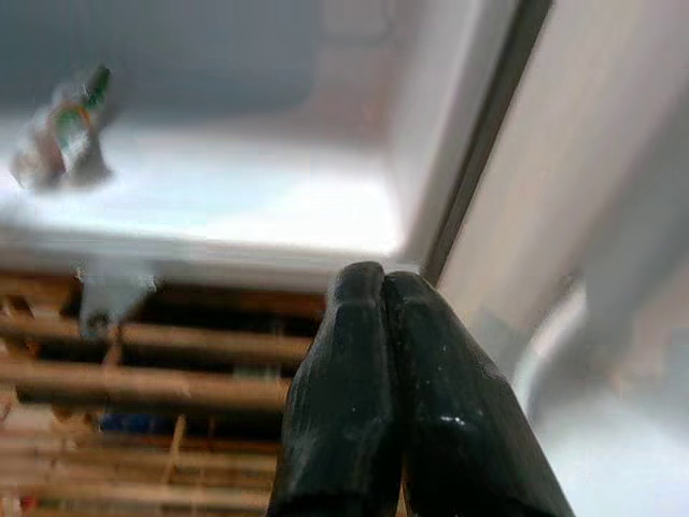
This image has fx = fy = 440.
The camera's distance to the surface at [40, 222] comes out to 22.5 cm.
The 3D distance between the surface at [12, 276] and the surface at [363, 307] comes to 24.5 cm.
The depth of the surface at [12, 276] is 23.5 cm.
The camera sees the surface at [235, 231] at a depth of 23.4 cm.
Comparing the surface at [352, 344] with the surface at [210, 204], the object at greater depth is the surface at [210, 204].
Between the surface at [235, 231] and the surface at [210, 204], the distance is 2.9 cm.
The vector from the surface at [40, 222] to the surface at [68, 327] has a length of 5.9 cm.
Looking at the surface at [363, 307] and the surface at [68, 327], the one further back is the surface at [68, 327].
